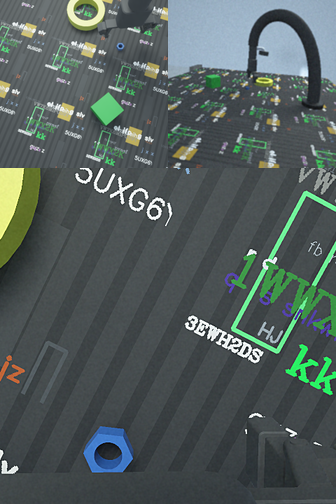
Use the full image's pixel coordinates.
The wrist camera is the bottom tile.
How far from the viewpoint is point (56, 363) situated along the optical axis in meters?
0.18

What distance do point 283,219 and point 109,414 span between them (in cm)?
11.7

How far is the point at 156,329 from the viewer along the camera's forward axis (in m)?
0.18

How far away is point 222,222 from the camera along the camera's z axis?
18.0cm

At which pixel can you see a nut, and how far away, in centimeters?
[102,462], 18.3 centimeters

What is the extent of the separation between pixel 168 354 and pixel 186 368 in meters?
0.01

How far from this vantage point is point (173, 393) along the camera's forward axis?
18.7 centimetres

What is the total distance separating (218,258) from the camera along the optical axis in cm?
18.2

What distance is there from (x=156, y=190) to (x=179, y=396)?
0.09 meters

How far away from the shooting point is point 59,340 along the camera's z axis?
181 mm

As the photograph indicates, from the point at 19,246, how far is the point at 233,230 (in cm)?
9.5

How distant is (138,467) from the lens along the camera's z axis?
0.622 ft

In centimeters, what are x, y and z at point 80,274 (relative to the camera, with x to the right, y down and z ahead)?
(-3.9, -2.7, 17.8)

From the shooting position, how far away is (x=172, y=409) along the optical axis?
0.19 m

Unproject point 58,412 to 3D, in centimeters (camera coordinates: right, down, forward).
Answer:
(-5.0, 3.5, 18.4)
